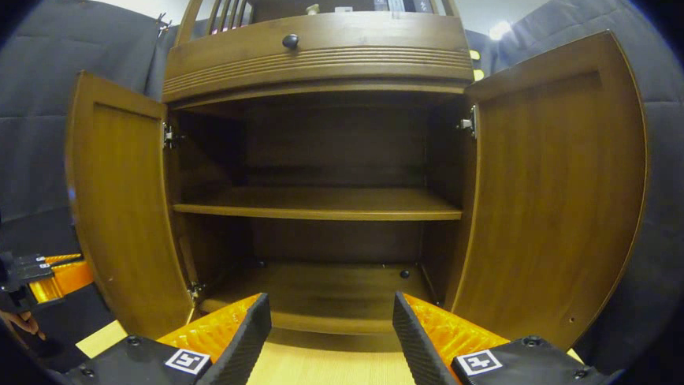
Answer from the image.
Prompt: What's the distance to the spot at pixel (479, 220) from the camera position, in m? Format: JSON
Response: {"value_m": 0.338}

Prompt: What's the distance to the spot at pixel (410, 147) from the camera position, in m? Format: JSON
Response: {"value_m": 0.717}

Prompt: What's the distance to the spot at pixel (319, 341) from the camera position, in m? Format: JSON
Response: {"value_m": 0.523}

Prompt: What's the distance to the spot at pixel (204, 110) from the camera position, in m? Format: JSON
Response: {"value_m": 0.477}

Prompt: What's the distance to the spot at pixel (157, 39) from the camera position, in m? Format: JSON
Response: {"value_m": 0.829}

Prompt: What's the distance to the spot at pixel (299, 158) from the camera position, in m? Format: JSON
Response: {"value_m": 0.762}

